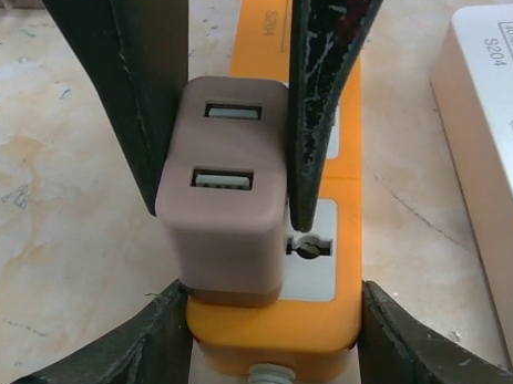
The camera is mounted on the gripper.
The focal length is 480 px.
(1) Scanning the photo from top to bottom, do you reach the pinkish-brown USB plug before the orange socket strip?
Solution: yes
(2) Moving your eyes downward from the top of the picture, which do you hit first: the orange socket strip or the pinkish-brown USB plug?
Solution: the pinkish-brown USB plug
